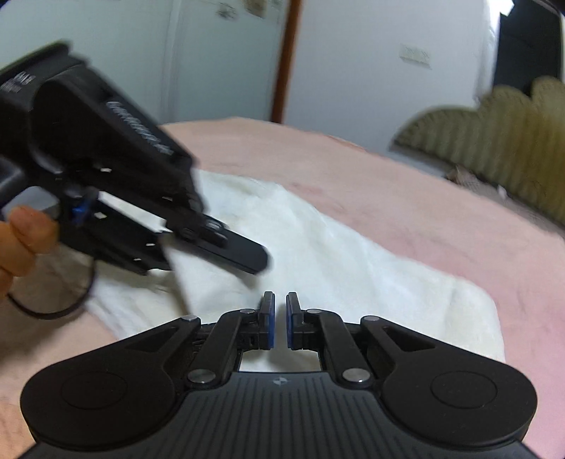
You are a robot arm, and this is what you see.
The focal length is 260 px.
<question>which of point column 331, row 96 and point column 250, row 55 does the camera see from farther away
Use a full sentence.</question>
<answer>Of point column 331, row 96 and point column 250, row 55, the one sitting further away is point column 331, row 96.</answer>
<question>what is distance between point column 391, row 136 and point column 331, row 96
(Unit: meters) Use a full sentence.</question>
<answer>In the real scene, point column 391, row 136 and point column 331, row 96 are separated by 0.45 meters, point to point.</answer>
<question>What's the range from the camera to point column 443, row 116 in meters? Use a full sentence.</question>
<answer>The camera sees point column 443, row 116 at a depth of 1.14 meters.</answer>
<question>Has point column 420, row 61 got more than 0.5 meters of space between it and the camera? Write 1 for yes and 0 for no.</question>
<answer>1</answer>
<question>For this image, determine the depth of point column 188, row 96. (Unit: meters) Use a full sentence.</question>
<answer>From the lens, point column 188, row 96 is about 1.04 meters away.</answer>
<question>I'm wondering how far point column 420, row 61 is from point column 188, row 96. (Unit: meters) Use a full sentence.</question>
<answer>A string stretched from point column 188, row 96 to point column 420, row 61 would measure 1.26 meters.</answer>
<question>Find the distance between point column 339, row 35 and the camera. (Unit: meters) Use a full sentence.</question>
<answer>The range from the camera to point column 339, row 35 is 1.27 meters.</answer>
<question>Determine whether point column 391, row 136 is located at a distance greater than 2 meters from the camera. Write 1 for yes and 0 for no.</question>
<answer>0</answer>
